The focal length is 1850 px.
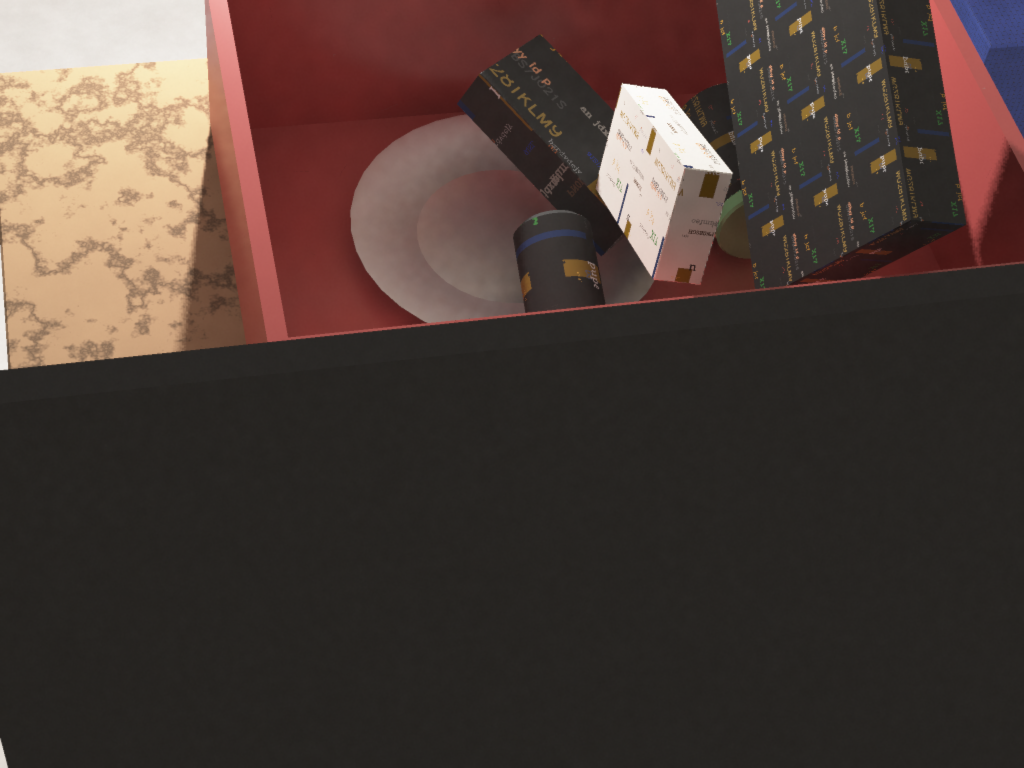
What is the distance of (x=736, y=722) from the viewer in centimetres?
130.9

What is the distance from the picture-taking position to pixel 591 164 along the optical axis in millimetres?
1479

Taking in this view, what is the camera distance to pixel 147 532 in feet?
3.190

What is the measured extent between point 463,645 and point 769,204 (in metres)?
0.479

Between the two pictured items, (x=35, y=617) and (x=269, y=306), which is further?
(x=269, y=306)

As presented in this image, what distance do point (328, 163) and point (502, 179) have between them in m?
0.149

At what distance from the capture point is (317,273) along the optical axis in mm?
1497

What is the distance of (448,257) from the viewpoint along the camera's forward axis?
151.6 centimetres

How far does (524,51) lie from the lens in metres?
1.507

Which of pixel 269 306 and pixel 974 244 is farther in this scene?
pixel 974 244

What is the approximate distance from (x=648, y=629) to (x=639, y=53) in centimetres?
63.0

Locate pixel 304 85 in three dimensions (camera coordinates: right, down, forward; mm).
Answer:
(-176, -253, 1566)

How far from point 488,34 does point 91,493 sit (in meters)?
0.746

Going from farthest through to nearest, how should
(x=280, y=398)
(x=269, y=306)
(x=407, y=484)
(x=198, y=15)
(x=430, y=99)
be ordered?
(x=198, y=15)
(x=430, y=99)
(x=269, y=306)
(x=407, y=484)
(x=280, y=398)

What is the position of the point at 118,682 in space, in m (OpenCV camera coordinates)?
(-0.231, 0.175, 1.086)

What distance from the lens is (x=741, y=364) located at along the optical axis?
0.967 m

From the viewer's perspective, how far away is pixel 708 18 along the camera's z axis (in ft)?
5.262
